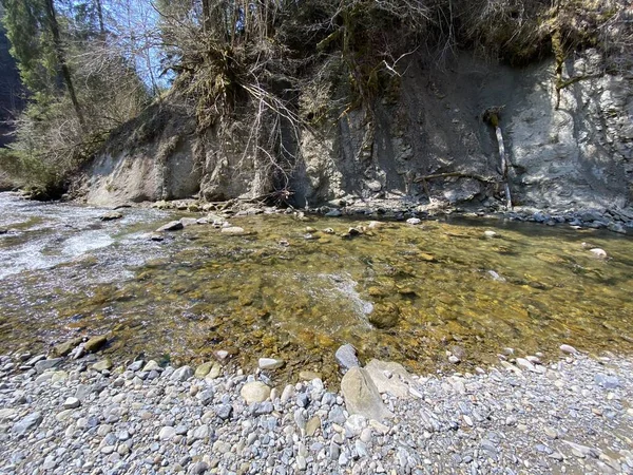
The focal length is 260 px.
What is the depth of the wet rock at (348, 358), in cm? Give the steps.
Edge pixels: (342, 344), (350, 369)
True size ≈ 20.3 cm
Size in pixels = √((350 − 342)² + (369 − 344)²) = 26 px
Distance = focal length × true size / size in pixels = 260 × 20.3 / 26 = 203.0 cm
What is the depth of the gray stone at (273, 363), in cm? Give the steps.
Edge pixels: (258, 363), (284, 363)
True size ≈ 20.4 cm
Size in pixels = 284 − 258 = 26 px
Distance = focal length × true size / size in pixels = 260 × 20.4 / 26 = 204.0 cm
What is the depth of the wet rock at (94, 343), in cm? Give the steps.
Edge pixels: (84, 349), (107, 337)
True size ≈ 20.6 cm
Size in pixels = √((107 − 84)² + (349 − 337)²) = 26 px
Distance = focal length × true size / size in pixels = 260 × 20.6 / 26 = 206.0 cm
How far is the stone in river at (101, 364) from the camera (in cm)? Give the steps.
Edge pixels: (91, 368), (111, 361)
True size ≈ 15.5 cm
Size in pixels = √((111 − 91)² + (368 − 361)²) = 21 px
Distance = focal length × true size / size in pixels = 260 × 15.5 / 21 = 191.9 cm
